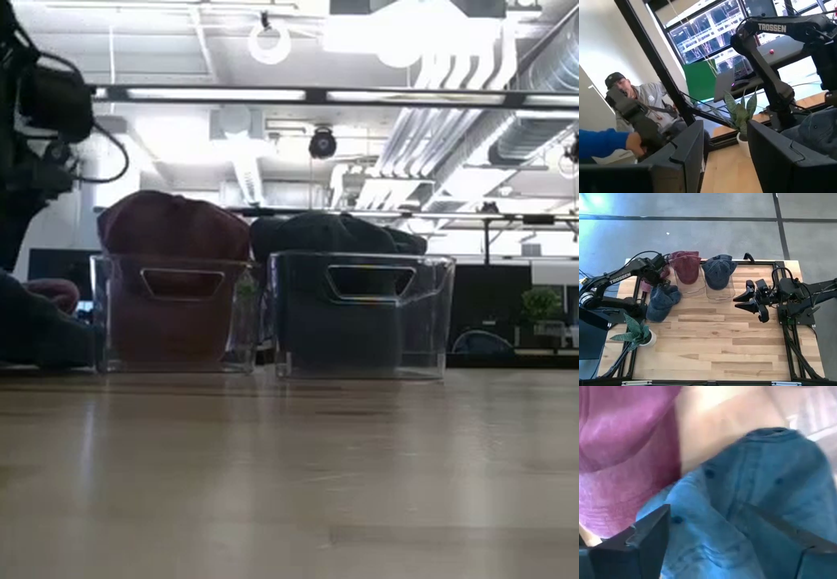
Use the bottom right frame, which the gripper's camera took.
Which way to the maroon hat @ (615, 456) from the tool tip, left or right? left
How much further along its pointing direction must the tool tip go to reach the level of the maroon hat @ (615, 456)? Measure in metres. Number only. 0.037
